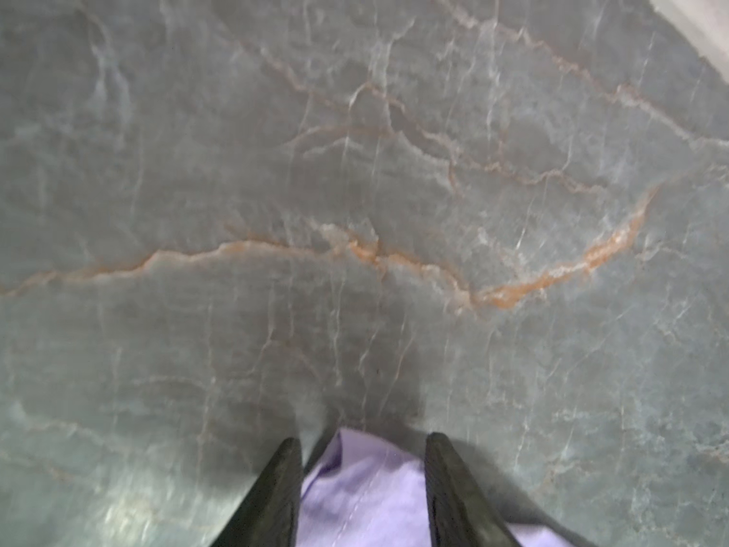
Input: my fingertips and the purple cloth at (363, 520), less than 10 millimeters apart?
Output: No.
